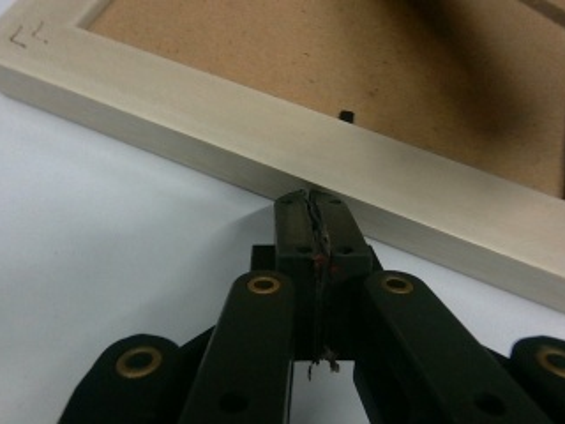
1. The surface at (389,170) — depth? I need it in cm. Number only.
10.5
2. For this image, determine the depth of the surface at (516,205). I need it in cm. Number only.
10.4
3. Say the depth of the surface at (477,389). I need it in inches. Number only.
2.0
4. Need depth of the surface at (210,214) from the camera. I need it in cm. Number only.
11.9
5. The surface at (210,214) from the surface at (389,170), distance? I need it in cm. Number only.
5.4
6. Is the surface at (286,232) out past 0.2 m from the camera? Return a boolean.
False
